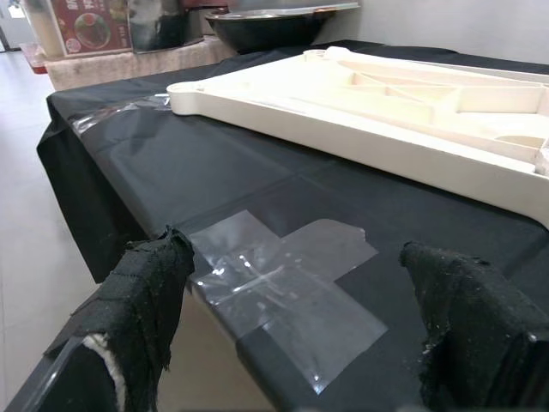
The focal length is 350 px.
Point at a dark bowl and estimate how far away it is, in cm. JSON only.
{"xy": [249, 32], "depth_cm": 84.4}
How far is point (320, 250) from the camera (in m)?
0.243
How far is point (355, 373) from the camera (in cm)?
16.5
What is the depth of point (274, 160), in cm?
36.3
